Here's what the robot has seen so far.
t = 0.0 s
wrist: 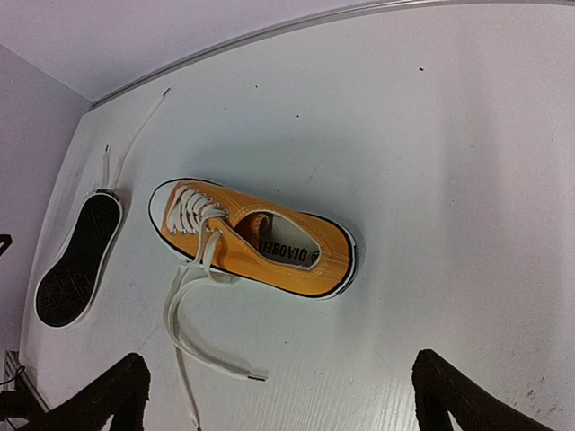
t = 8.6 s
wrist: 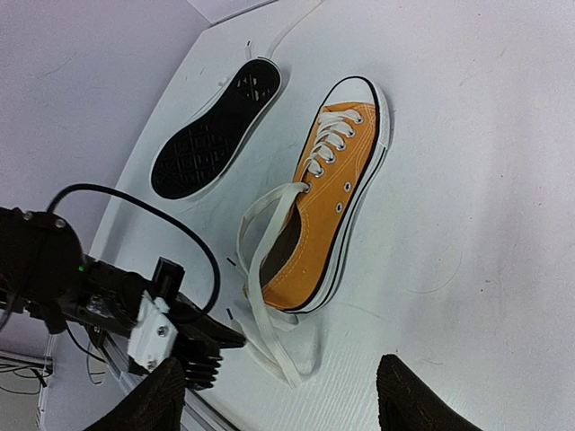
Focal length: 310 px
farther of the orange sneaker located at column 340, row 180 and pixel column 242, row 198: Pixel column 242, row 198.
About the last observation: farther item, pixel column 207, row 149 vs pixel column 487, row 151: Pixel column 207, row 149.
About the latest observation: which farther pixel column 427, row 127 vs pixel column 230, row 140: Pixel column 230, row 140.
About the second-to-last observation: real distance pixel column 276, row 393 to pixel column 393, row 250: 15.9cm.
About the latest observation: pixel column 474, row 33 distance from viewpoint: 26.9cm.
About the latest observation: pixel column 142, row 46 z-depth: 66.7cm.
